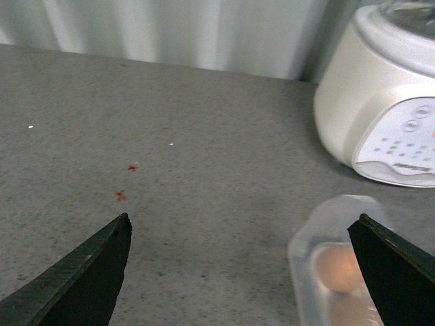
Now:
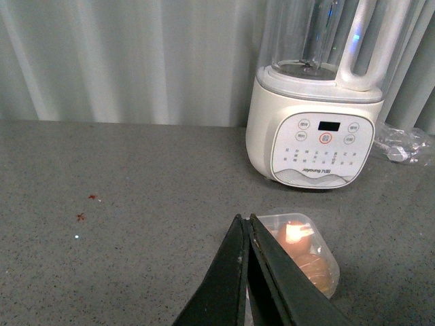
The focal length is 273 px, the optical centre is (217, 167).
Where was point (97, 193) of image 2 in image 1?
[137, 163]
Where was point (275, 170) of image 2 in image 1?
[358, 159]
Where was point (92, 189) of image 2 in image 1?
[130, 156]
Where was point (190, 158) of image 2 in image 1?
[243, 122]
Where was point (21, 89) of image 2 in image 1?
[37, 9]
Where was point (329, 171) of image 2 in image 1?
[428, 170]
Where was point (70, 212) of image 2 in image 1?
[108, 187]
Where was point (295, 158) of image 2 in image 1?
[390, 150]
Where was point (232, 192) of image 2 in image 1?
[297, 177]
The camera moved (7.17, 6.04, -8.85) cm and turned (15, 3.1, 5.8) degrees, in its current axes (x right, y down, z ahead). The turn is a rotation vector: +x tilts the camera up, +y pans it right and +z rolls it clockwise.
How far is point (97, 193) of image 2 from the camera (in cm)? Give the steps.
Same point in image 1: (137, 163)
Lens distortion: small
With the camera's turn undone = (137, 163) rotated by (-15, -3.1, -5.8) degrees = (121, 246)
Shift in y = 246 - 193 = 53 px
Pixels from centre = 246 - 167 = 79 px
Depth = (focal length * move down - pixels from centre * move ahead) / shift = (273 * 6.04 - 79 * (-8.85)) / 53 = (1648.92 - (-699.15)) / 53 = 2348.07 / 53 = 44.3 cm
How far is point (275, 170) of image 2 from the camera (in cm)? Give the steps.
Same point in image 1: (358, 159)
Lens distortion: small
With the camera's turn undone = (358, 159) rotated by (-15, -3.1, -5.8) degrees = (344, 217)
Shift in x = 344 - 275 = 69 px
Pixels from centre = 344 - 217 = 127 px
Depth = (focal length * move right - pixels from centre * move ahead) / shift = (273 * 7.17 - 127 * (-8.85)) / 69 = (1957.41 - (-1123.95)) / 69 = 3081.36 / 69 = 44.7 cm
